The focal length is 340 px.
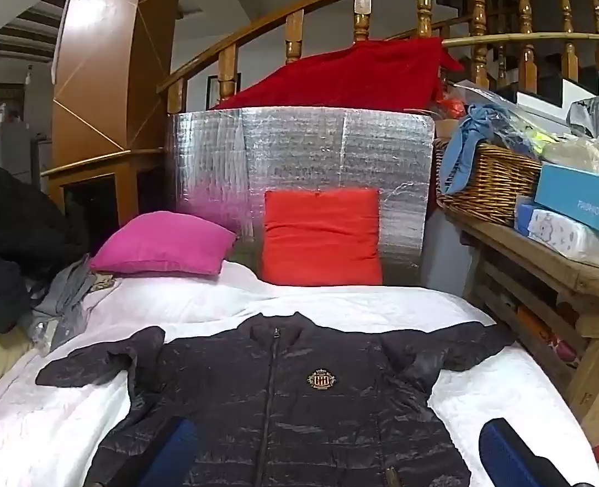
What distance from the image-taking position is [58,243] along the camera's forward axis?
0.773m

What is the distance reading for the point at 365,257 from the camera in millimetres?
1089

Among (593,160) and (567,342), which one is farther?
(567,342)

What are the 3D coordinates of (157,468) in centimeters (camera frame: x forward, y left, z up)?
(7.3, 4.2, -5.9)

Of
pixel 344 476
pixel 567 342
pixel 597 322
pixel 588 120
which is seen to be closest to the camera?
pixel 344 476

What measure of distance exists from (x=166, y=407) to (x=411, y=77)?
1.238 m

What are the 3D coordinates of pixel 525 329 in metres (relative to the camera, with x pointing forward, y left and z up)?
(0.922, -0.752, -0.255)

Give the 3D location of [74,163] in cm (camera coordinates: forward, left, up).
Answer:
(102.3, 81.5, 33.6)

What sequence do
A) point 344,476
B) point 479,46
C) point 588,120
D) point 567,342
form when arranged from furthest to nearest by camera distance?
point 479,46 → point 588,120 → point 567,342 → point 344,476

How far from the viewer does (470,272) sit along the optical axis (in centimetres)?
126.5

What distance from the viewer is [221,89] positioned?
1222mm

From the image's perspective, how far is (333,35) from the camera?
11.305 feet

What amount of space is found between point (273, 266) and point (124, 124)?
72.9 centimetres

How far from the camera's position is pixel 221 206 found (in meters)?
1.282

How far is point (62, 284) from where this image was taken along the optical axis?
2.492 ft

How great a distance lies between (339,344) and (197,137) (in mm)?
951

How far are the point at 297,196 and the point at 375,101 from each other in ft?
1.474

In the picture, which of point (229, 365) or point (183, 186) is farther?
point (183, 186)

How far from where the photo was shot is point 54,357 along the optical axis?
2.097 feet

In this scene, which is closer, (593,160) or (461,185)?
(593,160)

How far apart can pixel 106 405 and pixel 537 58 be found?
1908mm

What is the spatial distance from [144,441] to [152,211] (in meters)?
0.984

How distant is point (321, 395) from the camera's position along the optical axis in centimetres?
49.9
